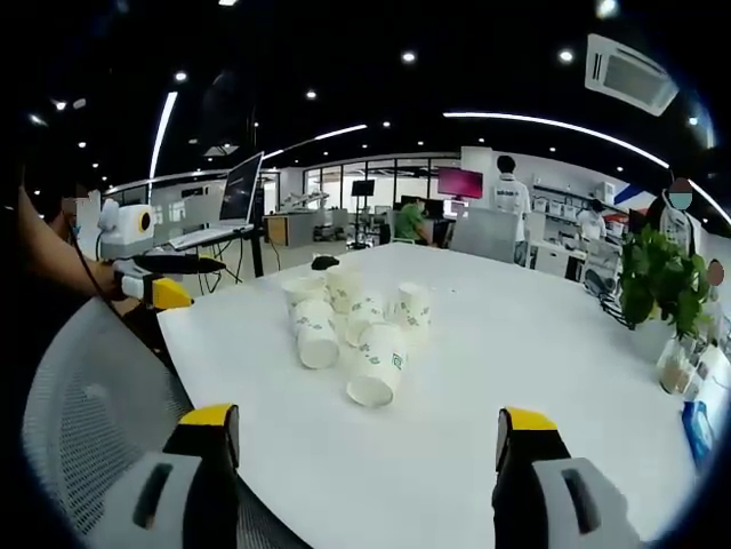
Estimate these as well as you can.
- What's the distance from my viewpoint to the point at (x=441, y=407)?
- 0.25 m
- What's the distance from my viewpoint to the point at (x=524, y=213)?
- 1.94 m
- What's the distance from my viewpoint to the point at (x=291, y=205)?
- 5.17 m
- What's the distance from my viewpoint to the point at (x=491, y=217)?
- 1.47 m
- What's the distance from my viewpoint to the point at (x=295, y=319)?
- 0.34 m
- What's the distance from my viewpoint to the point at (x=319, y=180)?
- 5.36 m
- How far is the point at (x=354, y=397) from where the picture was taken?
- 0.26 m
